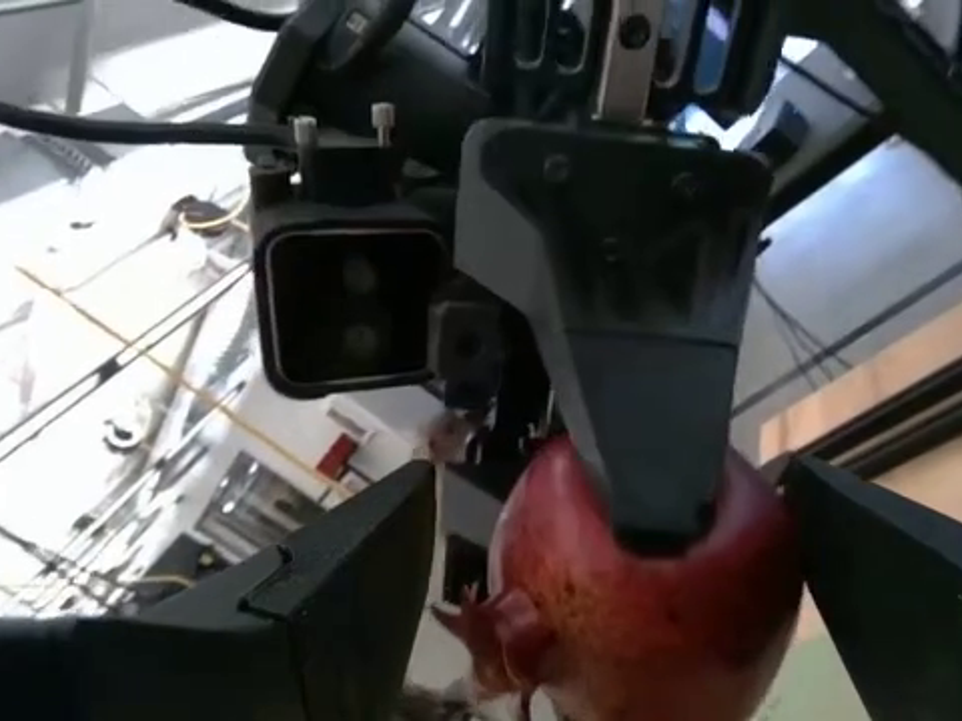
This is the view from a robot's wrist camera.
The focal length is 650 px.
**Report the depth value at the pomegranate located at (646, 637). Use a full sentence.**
Measured from the camera, the pomegranate is 0.076 m away.

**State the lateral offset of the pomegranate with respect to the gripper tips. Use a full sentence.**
The left/right gap between the gripper fingers and the pomegranate measures 0.002 m to the right.

